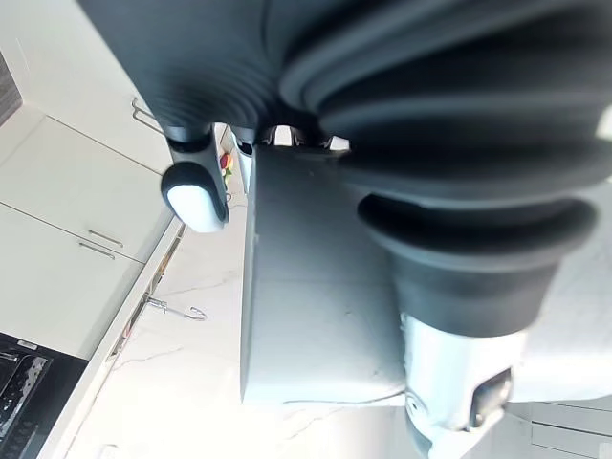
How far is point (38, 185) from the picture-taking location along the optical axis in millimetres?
1028

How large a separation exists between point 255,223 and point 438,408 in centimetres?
6.9

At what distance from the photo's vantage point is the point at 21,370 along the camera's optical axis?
0.894 m

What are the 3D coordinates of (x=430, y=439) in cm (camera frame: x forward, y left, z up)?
(7.8, -3.2, -5.4)

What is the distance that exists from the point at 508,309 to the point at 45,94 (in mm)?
1670

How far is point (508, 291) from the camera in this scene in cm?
6.2

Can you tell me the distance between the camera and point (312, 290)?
83 millimetres

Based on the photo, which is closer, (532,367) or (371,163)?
(371,163)

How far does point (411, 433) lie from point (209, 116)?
0.109m

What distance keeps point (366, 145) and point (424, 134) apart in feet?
0.042

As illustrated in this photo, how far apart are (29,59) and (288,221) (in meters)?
1.541

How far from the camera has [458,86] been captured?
48 millimetres

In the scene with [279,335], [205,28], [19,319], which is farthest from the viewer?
[19,319]

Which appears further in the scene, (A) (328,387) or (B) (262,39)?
(A) (328,387)

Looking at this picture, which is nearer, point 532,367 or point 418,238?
point 418,238

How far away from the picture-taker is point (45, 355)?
0.931 metres

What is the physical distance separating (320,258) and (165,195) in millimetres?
61

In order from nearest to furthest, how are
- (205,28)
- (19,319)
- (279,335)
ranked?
1. (205,28)
2. (279,335)
3. (19,319)

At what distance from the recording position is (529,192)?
53 mm

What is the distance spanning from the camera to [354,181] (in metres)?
0.069

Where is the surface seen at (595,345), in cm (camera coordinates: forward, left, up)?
(8.8, -8.6, -3.3)

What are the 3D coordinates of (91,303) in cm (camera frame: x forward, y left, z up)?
(101.8, 77.4, -22.8)

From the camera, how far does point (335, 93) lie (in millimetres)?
62
